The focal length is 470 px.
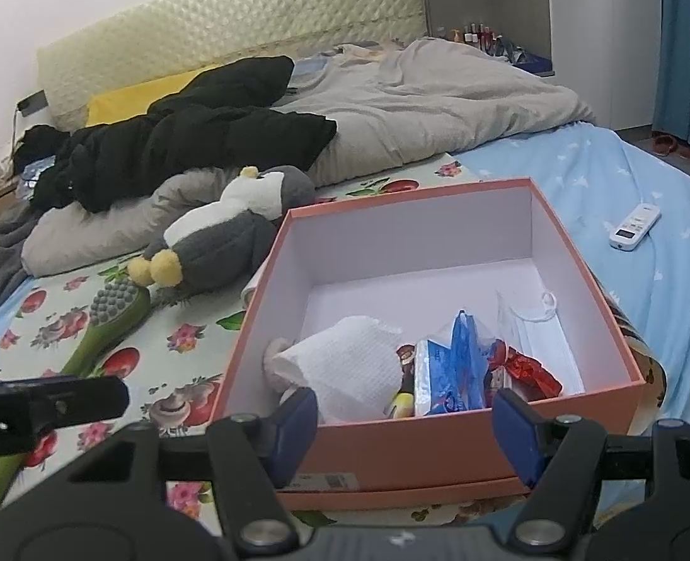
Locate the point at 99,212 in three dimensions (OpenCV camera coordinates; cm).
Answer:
(-54.3, -14.9, 91.9)

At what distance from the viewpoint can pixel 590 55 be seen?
175.5cm

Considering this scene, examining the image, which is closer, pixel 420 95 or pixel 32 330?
pixel 32 330

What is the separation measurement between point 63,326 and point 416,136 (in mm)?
748

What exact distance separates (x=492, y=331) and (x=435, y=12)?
78.23 inches

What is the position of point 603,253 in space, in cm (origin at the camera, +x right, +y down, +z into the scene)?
(34.3, -3.7, 55.7)

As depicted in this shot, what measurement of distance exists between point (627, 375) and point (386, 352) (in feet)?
0.731

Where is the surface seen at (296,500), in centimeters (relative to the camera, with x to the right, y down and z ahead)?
(-4.3, 17.7, 35.0)

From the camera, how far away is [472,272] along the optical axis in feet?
1.921

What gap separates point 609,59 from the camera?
1772 mm

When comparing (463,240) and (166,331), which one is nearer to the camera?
(463,240)

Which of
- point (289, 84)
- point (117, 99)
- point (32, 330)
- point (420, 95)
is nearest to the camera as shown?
point (32, 330)

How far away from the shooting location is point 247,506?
0.226 feet

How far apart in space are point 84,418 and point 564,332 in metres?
0.448

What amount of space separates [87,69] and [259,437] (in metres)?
2.266

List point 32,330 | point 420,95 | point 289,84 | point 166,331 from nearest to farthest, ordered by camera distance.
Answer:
point 166,331
point 32,330
point 420,95
point 289,84

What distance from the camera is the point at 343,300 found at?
0.599 metres

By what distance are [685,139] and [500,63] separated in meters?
1.519

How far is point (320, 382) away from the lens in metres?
0.366

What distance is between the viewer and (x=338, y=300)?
602 millimetres

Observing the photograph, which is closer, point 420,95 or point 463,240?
point 463,240

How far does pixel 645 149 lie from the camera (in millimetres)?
1979

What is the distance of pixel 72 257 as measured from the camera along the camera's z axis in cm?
84.9
